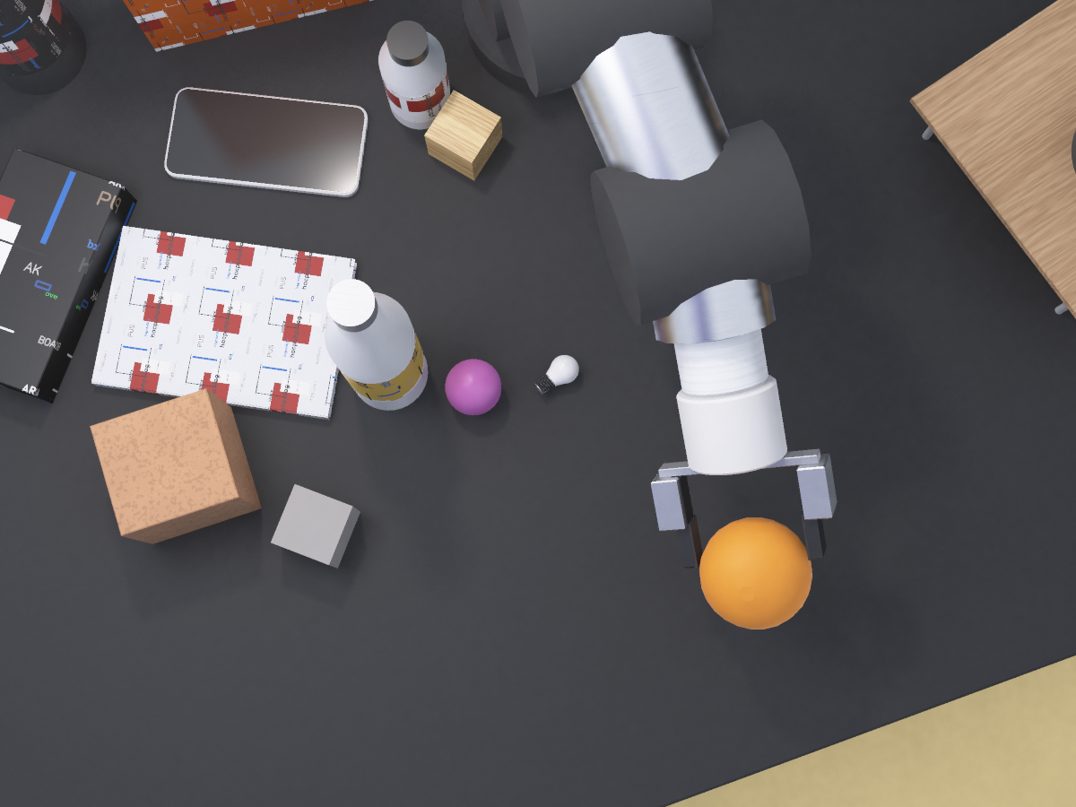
Prompt: Check: the ball near 472,386 nearer than 53 centimetres to camera?
[A] Yes [B] No
Response: B

Prompt: Kindly provide the distance between the book near 221,322 and the bottle near 413,74.
[A] 24.2 centimetres [B] 13.3 centimetres
Response: A

Prompt: How far back from the lens is the book near 221,322?
[A] 29.8 centimetres [B] 57.5 centimetres [C] 110.8 centimetres [D] 213.4 centimetres
Response: C

Prompt: If I'm looking through this camera, how far away is the spot at pixel 617,486?
[A] 109.9 centimetres [B] 209.2 centimetres
Response: A

Prompt: What's the distance from my viewpoint to the phone near 266,142?
[A] 70.8 centimetres [B] 113.6 centimetres
Response: B

Prompt: The spot at pixel 161,451 from the ball near 472,386, distance?
[A] 46.1 centimetres [B] 32.5 centimetres [C] 16.1 centimetres [D] 22.9 centimetres
Response: D

Prompt: Guess how far the spot at pixel 977,629 is from the lens.
[A] 108.1 centimetres [B] 161.6 centimetres
Response: A

Prompt: The spot at pixel 942,184 is how far from the camera?
[A] 273.3 centimetres [B] 73.5 centimetres [C] 176.4 centimetres [D] 113.8 centimetres
Response: D

